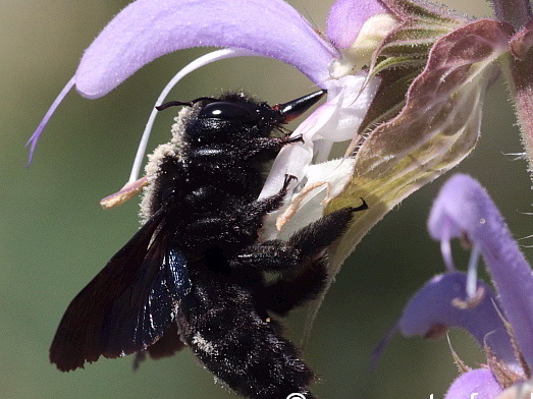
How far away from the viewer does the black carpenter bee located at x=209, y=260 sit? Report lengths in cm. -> 11.8
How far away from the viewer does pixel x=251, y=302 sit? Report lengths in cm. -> 11.9
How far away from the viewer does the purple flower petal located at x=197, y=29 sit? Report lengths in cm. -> 11.2
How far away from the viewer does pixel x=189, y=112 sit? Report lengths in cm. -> 11.9
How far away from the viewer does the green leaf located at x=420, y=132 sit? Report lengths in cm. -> 10.8
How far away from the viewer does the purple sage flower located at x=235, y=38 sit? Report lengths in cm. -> 11.2
